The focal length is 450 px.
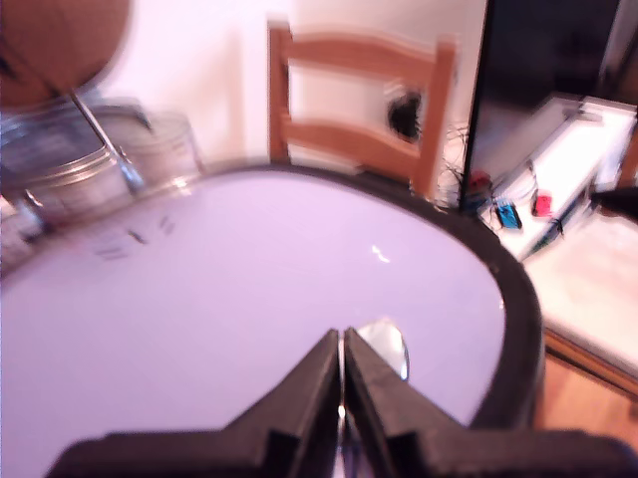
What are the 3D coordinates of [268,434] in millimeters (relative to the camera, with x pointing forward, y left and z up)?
(58, 7, -25)

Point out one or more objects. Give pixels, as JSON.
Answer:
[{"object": "glass jar", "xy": [100, 154]}, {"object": "large metal button", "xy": [390, 348]}, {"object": "chair", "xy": [359, 100]}]

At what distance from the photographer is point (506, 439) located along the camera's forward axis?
55 millimetres

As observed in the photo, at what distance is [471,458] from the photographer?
0.052m

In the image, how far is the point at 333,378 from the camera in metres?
0.107

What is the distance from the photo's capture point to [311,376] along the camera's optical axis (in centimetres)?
9.9

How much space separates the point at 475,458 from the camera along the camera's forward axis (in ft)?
0.172

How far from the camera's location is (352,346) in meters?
0.116

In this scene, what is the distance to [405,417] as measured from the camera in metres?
0.082

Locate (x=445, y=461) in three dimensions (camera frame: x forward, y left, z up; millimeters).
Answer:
(52, -14, -26)

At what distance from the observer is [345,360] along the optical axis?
113 millimetres
